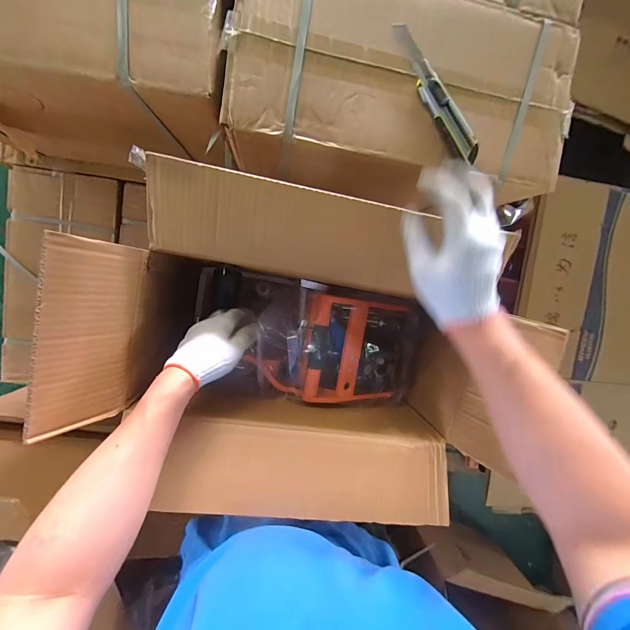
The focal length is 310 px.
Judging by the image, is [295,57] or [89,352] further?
[295,57]

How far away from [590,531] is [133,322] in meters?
0.54

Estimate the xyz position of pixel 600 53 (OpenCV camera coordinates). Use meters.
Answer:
(1.129, -1.031, 1.233)

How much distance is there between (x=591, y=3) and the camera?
46.74 inches

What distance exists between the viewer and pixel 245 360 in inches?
20.99

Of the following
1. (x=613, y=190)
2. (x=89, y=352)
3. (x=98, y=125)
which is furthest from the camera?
(x=613, y=190)

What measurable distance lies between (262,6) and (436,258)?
0.41m

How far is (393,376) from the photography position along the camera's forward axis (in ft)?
2.29

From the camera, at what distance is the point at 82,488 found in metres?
0.31

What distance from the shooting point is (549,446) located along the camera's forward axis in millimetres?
284

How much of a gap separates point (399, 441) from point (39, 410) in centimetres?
47.6

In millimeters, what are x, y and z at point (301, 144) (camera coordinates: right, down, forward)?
(-20, -245, 451)

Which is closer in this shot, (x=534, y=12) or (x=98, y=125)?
(x=534, y=12)

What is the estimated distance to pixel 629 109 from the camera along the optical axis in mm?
1219

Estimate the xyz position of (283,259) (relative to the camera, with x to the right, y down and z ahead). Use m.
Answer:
(-0.044, -0.079, 0.444)

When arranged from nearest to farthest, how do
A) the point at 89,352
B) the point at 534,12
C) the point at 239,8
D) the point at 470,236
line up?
1. the point at 470,236
2. the point at 89,352
3. the point at 239,8
4. the point at 534,12

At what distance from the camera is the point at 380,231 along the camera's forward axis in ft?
1.40

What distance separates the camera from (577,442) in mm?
277

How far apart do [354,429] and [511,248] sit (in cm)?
37.1

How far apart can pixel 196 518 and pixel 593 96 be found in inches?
77.84

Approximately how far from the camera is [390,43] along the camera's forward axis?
0.45 m

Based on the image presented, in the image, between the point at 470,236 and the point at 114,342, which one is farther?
the point at 114,342

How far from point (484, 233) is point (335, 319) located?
1.185 feet
